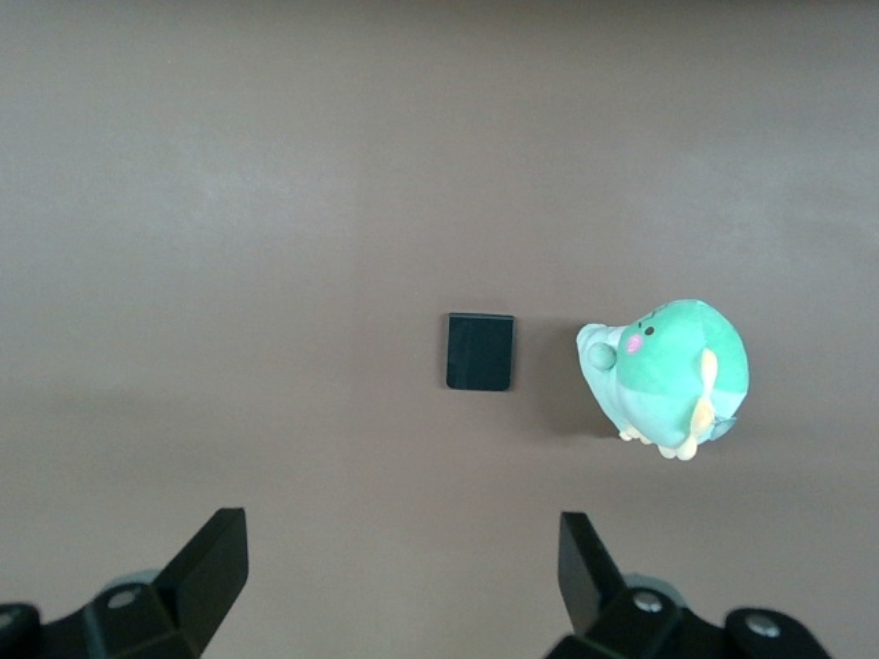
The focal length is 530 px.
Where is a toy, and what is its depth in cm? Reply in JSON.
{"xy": [666, 376], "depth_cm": 42.0}
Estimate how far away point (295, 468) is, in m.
0.62
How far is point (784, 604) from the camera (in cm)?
61.8
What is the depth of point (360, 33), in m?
0.57
